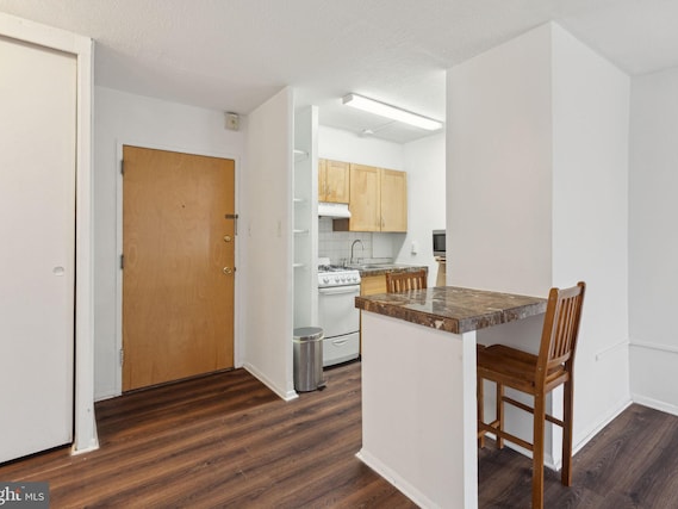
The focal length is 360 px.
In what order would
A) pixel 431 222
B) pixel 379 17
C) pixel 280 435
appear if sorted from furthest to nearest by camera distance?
pixel 431 222 > pixel 280 435 > pixel 379 17

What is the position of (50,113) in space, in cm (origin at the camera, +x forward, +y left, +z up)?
(213, 167, 81)

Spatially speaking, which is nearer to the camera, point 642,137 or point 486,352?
point 486,352

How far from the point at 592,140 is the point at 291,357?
261cm

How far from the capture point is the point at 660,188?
2.57 m

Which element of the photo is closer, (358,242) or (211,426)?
(211,426)

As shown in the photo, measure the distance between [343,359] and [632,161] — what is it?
2.93 meters

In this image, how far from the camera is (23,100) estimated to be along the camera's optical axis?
2067 millimetres

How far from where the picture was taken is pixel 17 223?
6.71ft

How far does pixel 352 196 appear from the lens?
399 centimetres

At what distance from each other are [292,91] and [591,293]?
2.60 meters

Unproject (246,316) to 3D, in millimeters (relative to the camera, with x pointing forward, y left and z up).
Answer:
(3573, 910, -610)

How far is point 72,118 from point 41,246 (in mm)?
773

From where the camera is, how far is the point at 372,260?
458 cm

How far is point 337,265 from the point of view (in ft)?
13.8

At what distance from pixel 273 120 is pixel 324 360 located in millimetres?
2212

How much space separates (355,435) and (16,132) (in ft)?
8.66

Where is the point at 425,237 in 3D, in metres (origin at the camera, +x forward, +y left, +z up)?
(4.35, -1.06, 0.20)

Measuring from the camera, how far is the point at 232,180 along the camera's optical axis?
3.52 meters

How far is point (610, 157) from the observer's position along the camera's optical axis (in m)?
2.47

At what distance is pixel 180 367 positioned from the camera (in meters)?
3.28

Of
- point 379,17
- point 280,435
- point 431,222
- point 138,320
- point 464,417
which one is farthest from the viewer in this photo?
point 431,222
